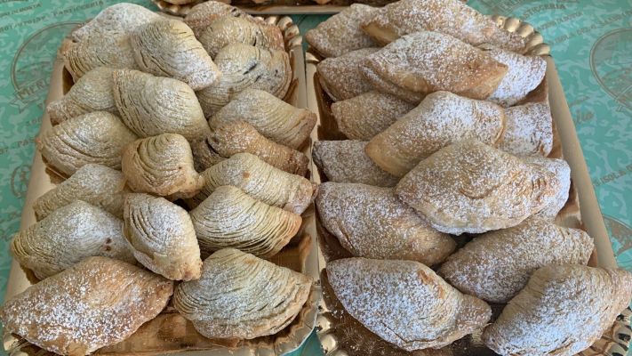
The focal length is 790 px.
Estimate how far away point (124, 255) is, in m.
0.592
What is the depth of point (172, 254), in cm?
56.1
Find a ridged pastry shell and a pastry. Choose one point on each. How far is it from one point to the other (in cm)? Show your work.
Ridged pastry shell: at (241, 296), depth: about 56.7 cm
Pastry: at (476, 188), depth: about 59.5 cm
Gap in the image plane: about 19.1 cm
Depth gap = 59.5 - 56.7 = 2.8 cm
Distance = sqrt(gap in the image plane^2 + depth gap^2) = sqrt(19.1^2 + 2.8^2) = 19.3 cm
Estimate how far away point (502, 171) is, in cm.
59.9
